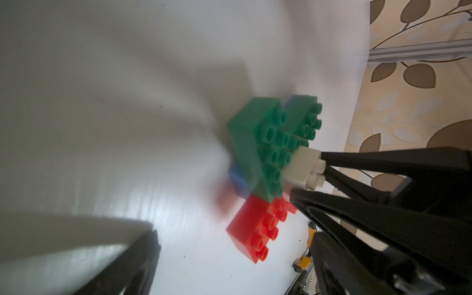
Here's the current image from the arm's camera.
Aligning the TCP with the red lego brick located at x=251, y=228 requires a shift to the right.
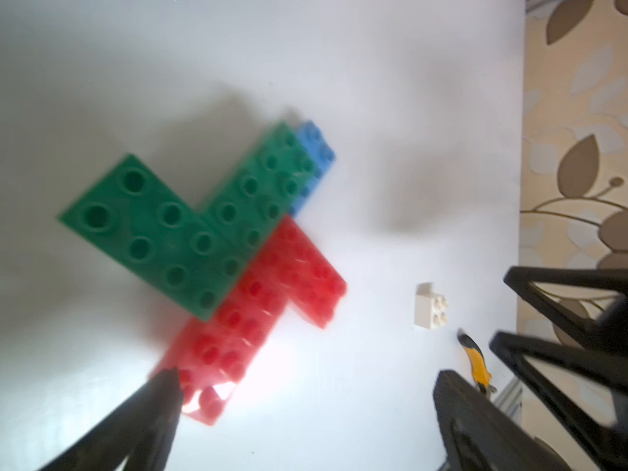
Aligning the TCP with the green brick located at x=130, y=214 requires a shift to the left.
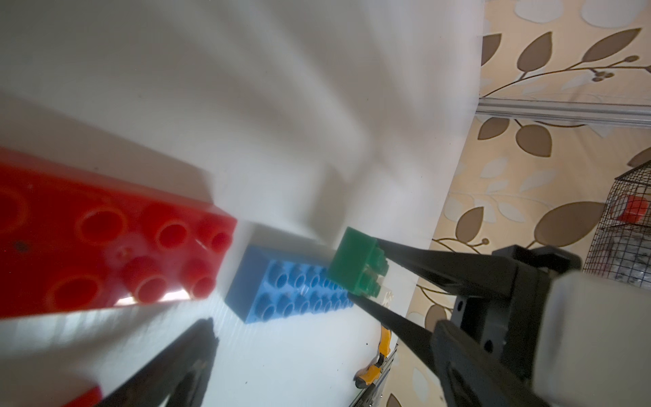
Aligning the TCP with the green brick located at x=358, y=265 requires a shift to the right.
